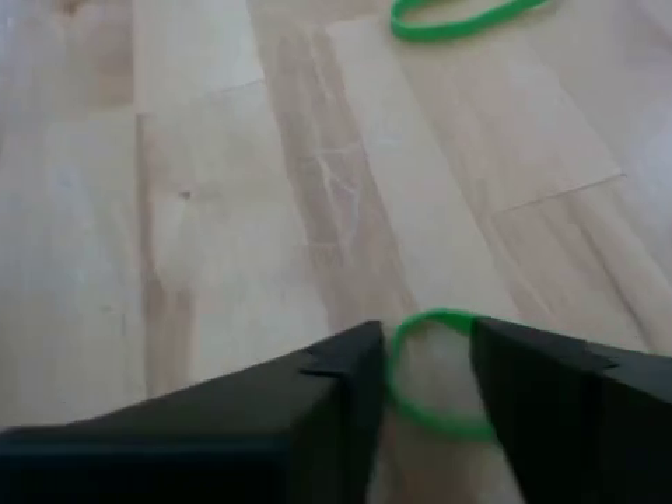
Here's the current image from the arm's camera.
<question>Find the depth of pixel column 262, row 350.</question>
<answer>From where the picture was taken, pixel column 262, row 350 is about 9.7 centimeters away.</answer>
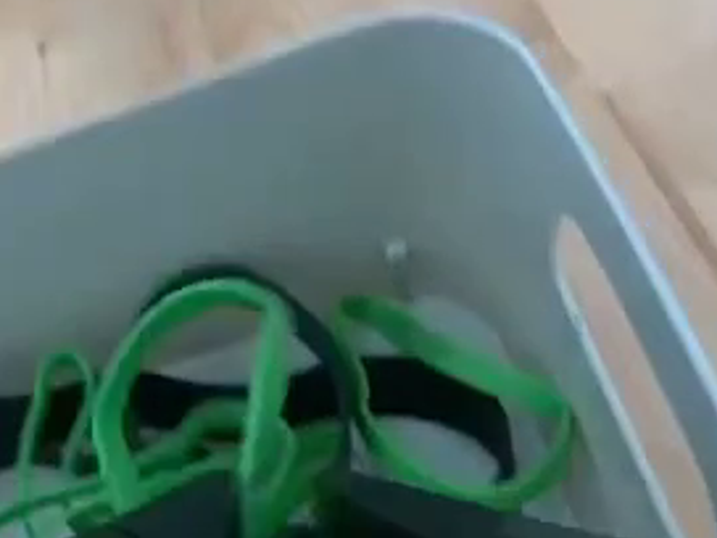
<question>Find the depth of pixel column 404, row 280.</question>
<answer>From where the picture was taken, pixel column 404, row 280 is about 20.2 centimeters away.</answer>
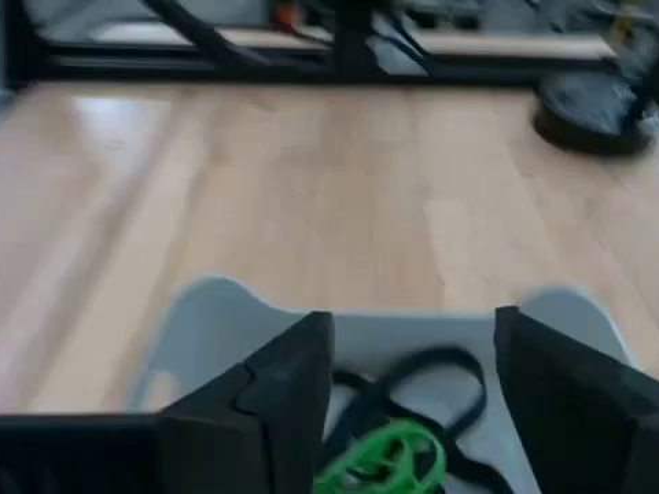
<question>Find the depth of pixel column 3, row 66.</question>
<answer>From where the picture was taken, pixel column 3, row 66 is about 49.9 centimeters away.</answer>
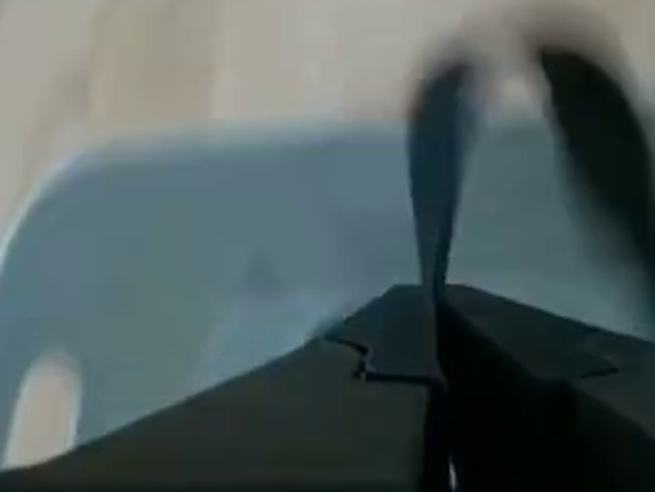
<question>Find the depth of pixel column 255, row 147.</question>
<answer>From where the picture was taken, pixel column 255, row 147 is about 15.3 centimeters away.</answer>
